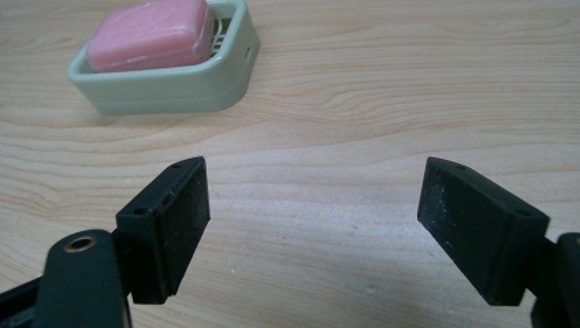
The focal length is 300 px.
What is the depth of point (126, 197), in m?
0.17
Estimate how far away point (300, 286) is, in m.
0.13
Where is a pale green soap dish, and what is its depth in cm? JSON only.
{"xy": [204, 86], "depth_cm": 18.2}
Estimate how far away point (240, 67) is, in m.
0.20
